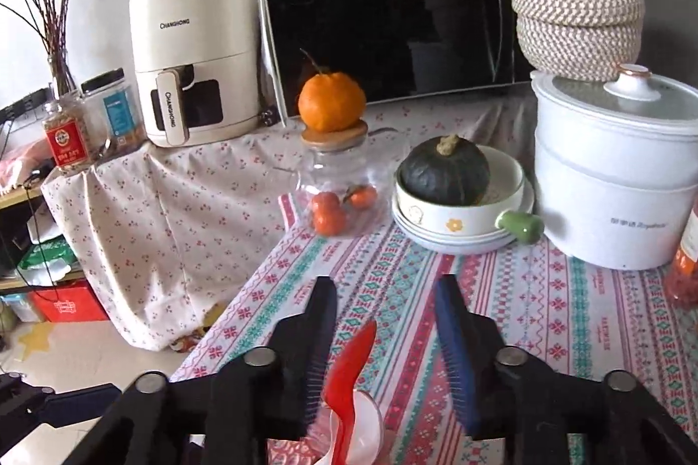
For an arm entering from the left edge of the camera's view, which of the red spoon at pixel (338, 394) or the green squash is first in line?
the red spoon
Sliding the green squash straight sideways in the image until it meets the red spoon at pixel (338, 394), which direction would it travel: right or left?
left
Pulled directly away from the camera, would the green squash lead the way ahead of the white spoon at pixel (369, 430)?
yes
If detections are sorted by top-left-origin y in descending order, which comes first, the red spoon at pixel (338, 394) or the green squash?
the red spoon
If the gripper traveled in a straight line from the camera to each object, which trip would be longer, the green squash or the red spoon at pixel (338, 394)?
the green squash
